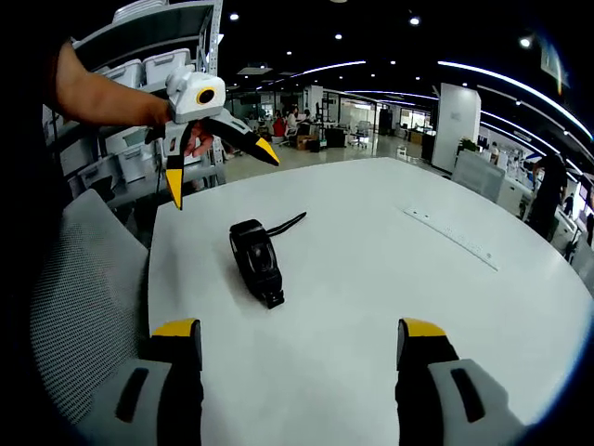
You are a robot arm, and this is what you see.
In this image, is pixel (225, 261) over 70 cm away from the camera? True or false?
False

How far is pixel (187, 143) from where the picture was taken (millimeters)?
236 mm from the camera.

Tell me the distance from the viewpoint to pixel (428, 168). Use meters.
The camera is 3.917 m from pixel (428, 168).

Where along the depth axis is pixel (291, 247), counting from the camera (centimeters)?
Pixel (291, 247) sits about 34.1 cm away.

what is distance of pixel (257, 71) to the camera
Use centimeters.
Roughly 403.8 cm from the viewpoint.

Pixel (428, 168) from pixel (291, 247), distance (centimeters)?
It's about 502.3 cm.

